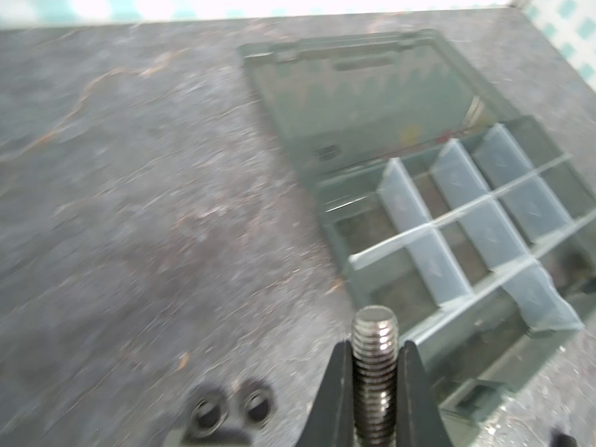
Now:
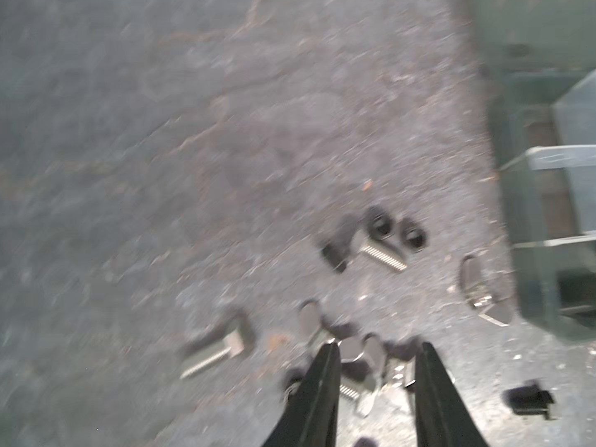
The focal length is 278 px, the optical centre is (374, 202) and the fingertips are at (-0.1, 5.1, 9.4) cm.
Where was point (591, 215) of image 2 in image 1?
[437, 286]
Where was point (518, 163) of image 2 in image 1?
[349, 270]
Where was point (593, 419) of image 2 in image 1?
out of view
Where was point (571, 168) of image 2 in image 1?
[409, 245]
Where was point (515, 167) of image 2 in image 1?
[351, 271]
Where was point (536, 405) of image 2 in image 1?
out of view
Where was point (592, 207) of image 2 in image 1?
[435, 278]
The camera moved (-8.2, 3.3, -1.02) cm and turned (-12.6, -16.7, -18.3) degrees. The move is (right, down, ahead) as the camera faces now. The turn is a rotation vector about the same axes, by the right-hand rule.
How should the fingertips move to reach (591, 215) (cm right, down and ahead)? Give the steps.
Match in image 1: (437, 286)
Lens distortion: small
Corrected for the turn = (437, 286) rotated by (12.6, 16.7, 18.3) degrees = (501, 257)
Shift in x = 501 - 591 = -90 px
Pixels from centre = 501 - 374 = 127 px
Depth = (focal length × move right - pixels from centre × move ahead) / shift = (278 × (-8.2) - 127 × (-1.02)) / (-90) = (-2279.6 - (-129.54)) / (-90) = -2150.06 / (-90) = 23.9 cm
Right of the camera = (x - centre x) × depth / focal length = (591 - 374) × 23.9 / 278 = 18.7 cm
Down from the camera = (y - centre y) × depth / focal length = (215 - 202) × 23.9 / 278 = 1.1 cm
From the fingertips = (right, down, depth) - fingertips = (18.7, 1.1, 23.9) - (-0.1, 5.1, 9.4) = (18.8, -4.0, 14.5) cm
Between the fingers? no
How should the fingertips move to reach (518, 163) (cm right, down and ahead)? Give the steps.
Match in image 1: (349, 270)
Lens distortion: small
Corrected for the turn = (349, 270) rotated by (12.6, 16.7, 18.3) degrees = (419, 210)
Shift in x = 419 - 518 = -99 px
Pixels from centre = 419 - 374 = 45 px
Depth = (focal length × move right - pixels from centre × move ahead) / shift = (278 × (-8.2) - 45 × (-1.02)) / (-99) = (-2279.6 - (-45.9)) / (-99) = -2233.7 / (-99) = 22.6 cm
Right of the camera ≈ 11.8 cm
Down from the camera ≈ -3.0 cm
From the fingertips = (right, down, depth) - fingertips = (11.8, -3.0, 22.6) - (-0.1, 5.1, 9.4) = (11.9, -8.1, 13.2) cm
Between the fingers? no
